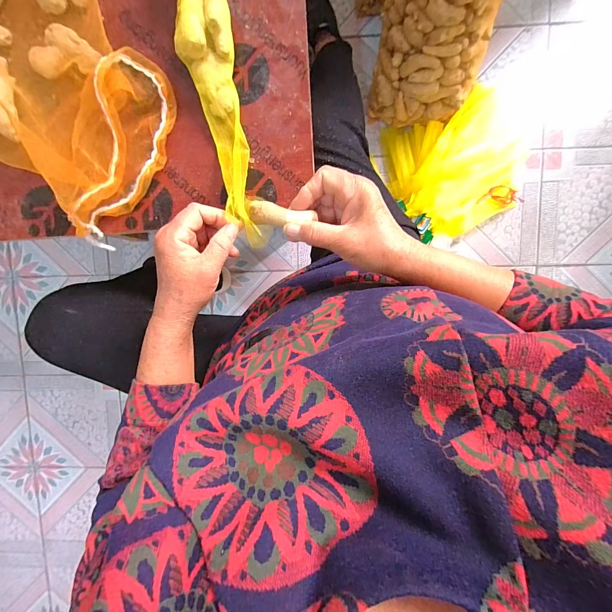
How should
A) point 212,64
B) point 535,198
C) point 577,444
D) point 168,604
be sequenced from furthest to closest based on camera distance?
point 535,198
point 212,64
point 168,604
point 577,444

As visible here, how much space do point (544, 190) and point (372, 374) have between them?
967 millimetres

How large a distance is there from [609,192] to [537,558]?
1.103 metres

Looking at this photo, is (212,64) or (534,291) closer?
(534,291)

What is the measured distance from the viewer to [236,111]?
0.362 m

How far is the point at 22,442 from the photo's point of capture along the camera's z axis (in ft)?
3.066

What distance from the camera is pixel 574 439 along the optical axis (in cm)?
13.0

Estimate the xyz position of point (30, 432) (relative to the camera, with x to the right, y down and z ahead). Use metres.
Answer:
(-0.863, 0.397, 0.934)

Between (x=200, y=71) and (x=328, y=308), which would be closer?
(x=328, y=308)

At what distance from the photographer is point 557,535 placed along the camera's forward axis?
11.8cm

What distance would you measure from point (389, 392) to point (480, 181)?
81.7 centimetres

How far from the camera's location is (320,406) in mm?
167

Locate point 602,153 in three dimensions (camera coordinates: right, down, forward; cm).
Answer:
(80.4, -41.2, 80.7)

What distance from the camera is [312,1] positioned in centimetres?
68.3

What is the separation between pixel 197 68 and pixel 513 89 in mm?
875

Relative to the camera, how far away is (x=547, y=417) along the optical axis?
0.441 feet

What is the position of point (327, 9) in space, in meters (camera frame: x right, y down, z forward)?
(0.050, -0.695, 0.699)

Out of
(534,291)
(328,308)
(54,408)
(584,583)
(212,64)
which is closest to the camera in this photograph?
(584,583)

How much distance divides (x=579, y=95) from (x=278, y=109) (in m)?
0.937

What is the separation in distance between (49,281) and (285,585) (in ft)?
3.543

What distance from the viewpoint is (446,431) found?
5.85 inches

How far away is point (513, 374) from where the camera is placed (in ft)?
0.453

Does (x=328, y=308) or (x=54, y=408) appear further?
(x=54, y=408)
